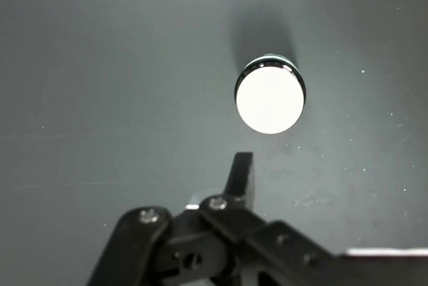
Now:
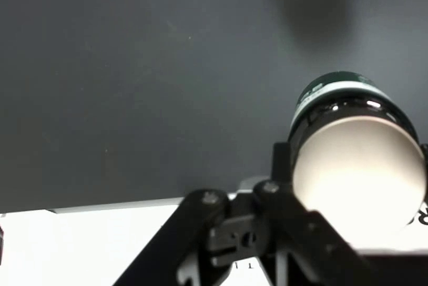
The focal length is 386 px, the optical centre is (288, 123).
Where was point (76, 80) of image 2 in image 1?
out of view
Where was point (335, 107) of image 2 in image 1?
moved
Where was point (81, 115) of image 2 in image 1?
out of view
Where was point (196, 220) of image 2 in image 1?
on the gripper
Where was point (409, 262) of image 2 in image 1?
on the gripper
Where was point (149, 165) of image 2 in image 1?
out of view
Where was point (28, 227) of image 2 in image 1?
out of view
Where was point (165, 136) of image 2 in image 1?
out of view
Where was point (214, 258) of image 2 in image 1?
on the gripper
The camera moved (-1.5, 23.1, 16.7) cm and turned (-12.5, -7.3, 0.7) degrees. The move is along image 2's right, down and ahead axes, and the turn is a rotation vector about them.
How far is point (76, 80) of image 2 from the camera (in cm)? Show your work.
Match in image 1: out of view, so can't triangulate
Estimated depth ≈ 41.5 cm
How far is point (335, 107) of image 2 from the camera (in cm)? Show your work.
Match in image 1: it moved, so can't triangulate
Estimated depth ≈ 16.9 cm
